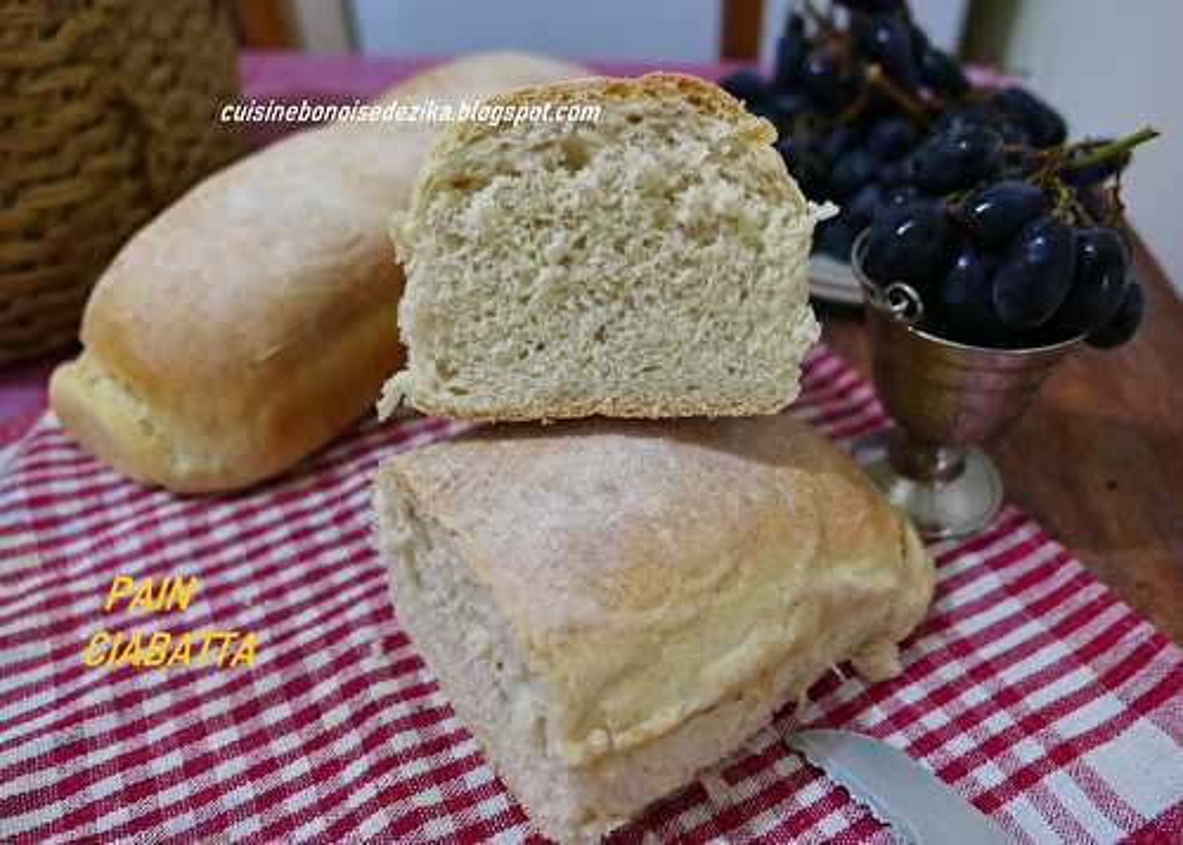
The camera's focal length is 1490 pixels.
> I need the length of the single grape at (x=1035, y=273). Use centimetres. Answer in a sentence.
From one end to the other, the single grape at (x=1035, y=273) is roughly 2.6 centimeters.
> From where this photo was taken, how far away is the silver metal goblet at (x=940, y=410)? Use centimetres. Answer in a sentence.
Seen from the camera, the silver metal goblet at (x=940, y=410) lies at a depth of 36.4 centimeters.
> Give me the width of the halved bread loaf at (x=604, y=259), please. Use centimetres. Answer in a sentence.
The physical width of the halved bread loaf at (x=604, y=259) comes out to 9.0 centimeters.
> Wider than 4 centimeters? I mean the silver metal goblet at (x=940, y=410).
yes
